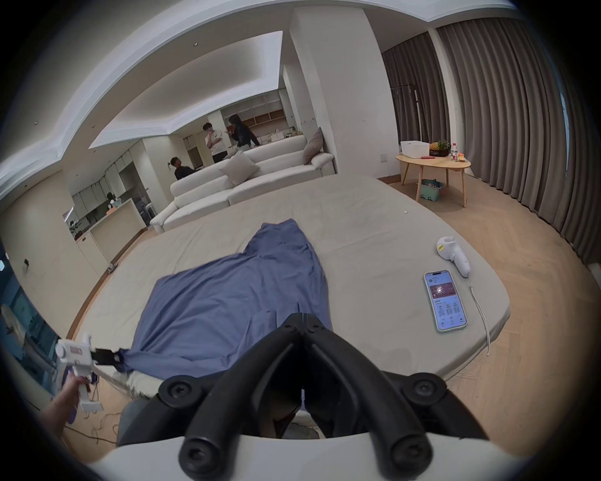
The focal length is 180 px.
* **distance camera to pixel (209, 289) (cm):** 50.0
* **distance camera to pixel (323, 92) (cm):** 135.9
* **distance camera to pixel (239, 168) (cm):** 219.6
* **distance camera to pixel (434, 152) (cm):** 130.2
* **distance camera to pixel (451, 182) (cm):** 168.4
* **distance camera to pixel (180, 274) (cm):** 60.6
